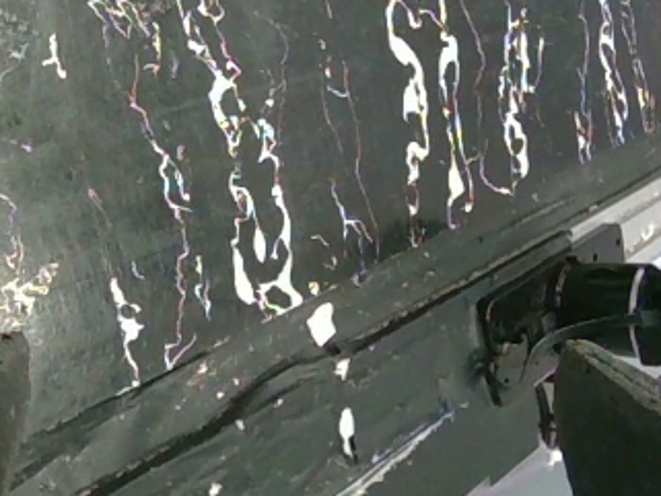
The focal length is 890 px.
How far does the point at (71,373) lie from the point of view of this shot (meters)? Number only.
0.334
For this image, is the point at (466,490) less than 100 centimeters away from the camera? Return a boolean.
True
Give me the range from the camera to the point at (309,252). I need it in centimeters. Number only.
43.4
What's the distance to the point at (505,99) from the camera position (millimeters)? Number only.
571
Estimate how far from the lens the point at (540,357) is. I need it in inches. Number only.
23.1
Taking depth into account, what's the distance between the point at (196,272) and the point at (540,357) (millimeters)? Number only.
290
